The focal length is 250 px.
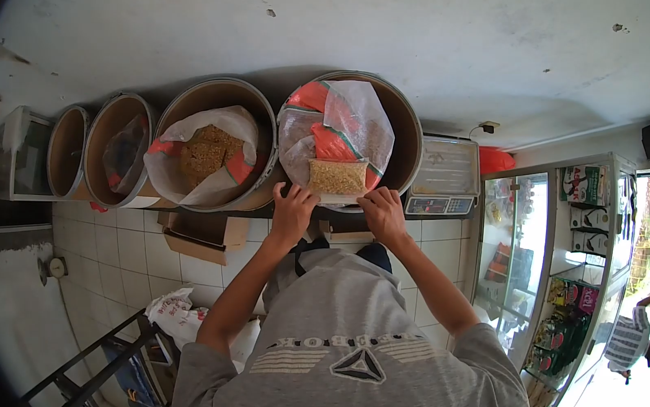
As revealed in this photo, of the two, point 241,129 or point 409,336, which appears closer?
point 409,336

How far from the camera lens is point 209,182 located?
1.840 ft

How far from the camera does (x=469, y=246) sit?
55.11 inches

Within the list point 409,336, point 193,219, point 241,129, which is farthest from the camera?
point 193,219

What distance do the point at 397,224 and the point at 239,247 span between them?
3.213 ft

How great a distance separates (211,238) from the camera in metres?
1.161

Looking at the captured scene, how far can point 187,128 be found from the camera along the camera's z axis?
1.846ft

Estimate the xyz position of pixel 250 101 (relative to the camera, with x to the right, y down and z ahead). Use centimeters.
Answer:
(-20.3, -27.0, 61.5)

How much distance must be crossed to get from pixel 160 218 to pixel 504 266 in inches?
82.53

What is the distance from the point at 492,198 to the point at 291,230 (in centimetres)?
131.7

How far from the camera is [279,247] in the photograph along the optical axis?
484 millimetres

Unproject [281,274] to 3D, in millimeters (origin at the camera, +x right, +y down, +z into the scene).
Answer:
(-89, 145, 496)

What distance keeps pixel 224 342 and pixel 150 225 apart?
4.486ft

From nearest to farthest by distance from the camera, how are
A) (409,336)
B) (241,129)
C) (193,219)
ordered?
(409,336)
(241,129)
(193,219)

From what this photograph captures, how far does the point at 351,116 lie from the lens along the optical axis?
567 millimetres

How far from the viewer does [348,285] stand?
396 millimetres

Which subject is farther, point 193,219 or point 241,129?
point 193,219

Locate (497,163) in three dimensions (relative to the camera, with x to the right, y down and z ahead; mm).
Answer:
(1070, -240, 1285)

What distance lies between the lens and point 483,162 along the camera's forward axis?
1.333 metres

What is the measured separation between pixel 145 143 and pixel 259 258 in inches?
23.58

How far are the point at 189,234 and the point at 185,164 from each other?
586 mm

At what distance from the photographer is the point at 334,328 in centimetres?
28.6
